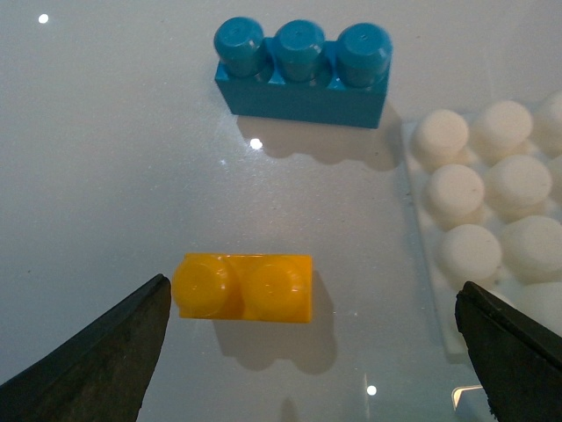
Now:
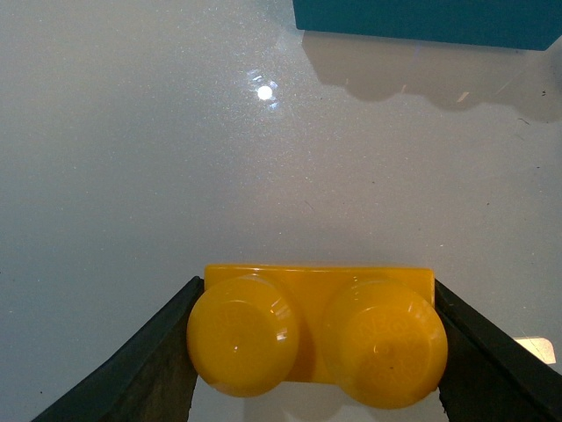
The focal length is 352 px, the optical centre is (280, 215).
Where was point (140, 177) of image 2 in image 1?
[131, 207]
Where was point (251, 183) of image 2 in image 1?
[204, 210]
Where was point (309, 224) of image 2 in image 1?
[239, 235]
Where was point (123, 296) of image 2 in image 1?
[118, 285]
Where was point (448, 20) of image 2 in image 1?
[317, 113]
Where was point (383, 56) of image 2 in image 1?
[286, 131]
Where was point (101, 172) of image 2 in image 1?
[105, 205]
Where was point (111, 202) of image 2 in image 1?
[111, 224]
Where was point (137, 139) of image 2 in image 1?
[130, 183]
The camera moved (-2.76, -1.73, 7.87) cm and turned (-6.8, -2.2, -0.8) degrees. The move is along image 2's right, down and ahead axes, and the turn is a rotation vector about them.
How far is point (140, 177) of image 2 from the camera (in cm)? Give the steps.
Same point in image 1: (131, 207)
Lens distortion: small
Corrected for the turn = (131, 207) rotated by (6.8, 2.2, 0.8) degrees = (146, 163)
Disparity in y = 163 - 177 = -14 px
Pixels from centre = 163 - 215 = -52 px
Depth = (focal length * move down - pixels from centre * move ahead) / disparity = (352 * (-1.73) - (-52) * 7.87) / (-14) = (-608.96 - (-409.24)) / (-14) = -199.72 / (-14) = 14.3 cm
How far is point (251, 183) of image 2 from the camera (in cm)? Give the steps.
Same point in image 1: (204, 210)
Lens distortion: small
Corrected for the turn = (204, 210) rotated by (6.8, 2.2, 0.8) degrees = (218, 167)
Disparity in x = 218 - 251 = -33 px
Pixels from centre = 218 - 280 = -62 px
Depth = (focal length * move right - pixels from centre * move ahead) / disparity = (352 * (-2.76) - (-62) * 7.87) / (-33) = (-971.52 - (-487.94)) / (-33) = -483.58 / (-33) = 14.7 cm
